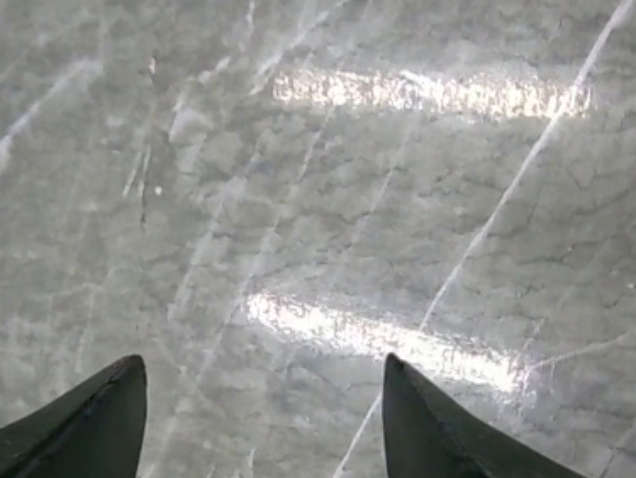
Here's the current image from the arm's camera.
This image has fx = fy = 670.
greater camera distance (the surface at column 453, row 385, the surface at column 111, row 270) = surface at column 111, row 270
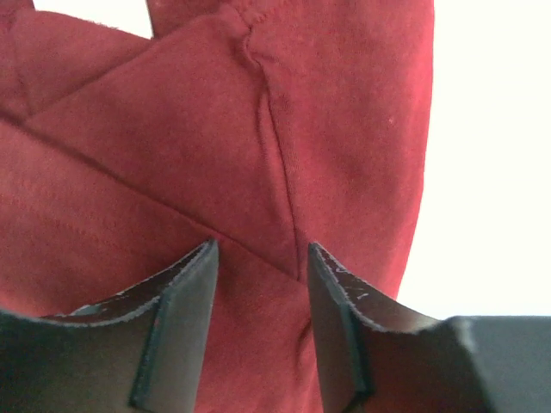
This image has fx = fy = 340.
greater camera distance (the surface at column 472, row 95, the surface at column 211, row 342) = surface at column 472, row 95
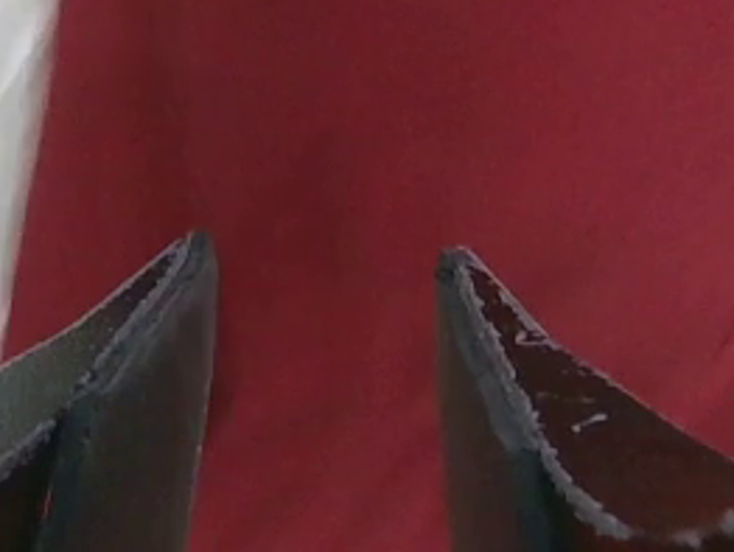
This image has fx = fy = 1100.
greater camera distance (the surface at column 152, row 446, the surface at column 536, row 102) = surface at column 536, row 102
